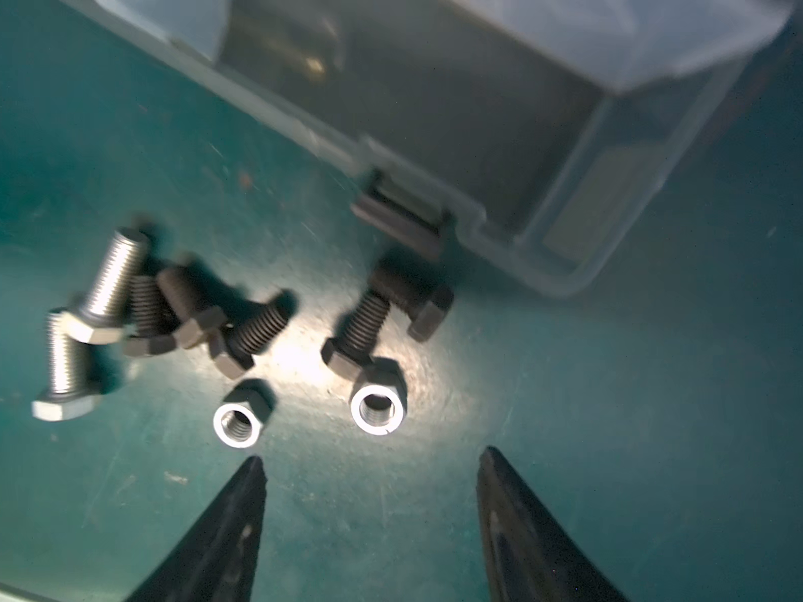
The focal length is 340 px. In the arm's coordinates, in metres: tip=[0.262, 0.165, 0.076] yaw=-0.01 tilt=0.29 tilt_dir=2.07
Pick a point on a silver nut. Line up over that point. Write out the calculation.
Silver nut: at (379, 400)
Where the gripper would land: (374, 392)
Error right in the picture ≈ 0.002 m
Error up in the picture ≈ -0.009 m
Picture right, in the arm's axes = (cos(yaw), sin(yaw)) = (cos(-0.01), sin(-0.01)) = (1.000, -0.010)
Picture up, in the arm's axes = (-sin(yaw), cos(yaw)) = (0.010, 1.000)
Move = error right * picture right + error up * picture up = 0.002 * (1.000, -0.010) + (-0.009) * (0.010, 1.000) = (0.002, -0.009) m
Goal = tip + move = (0.262, 0.165) + (0.002, -0.009) = (0.264, 0.156) m
Length of the move = sqrt(0.002^2 + (-0.009)^2) = 0.009 m
Already lined up (within 0.02 m)? 0.009 < 0.02, so yes
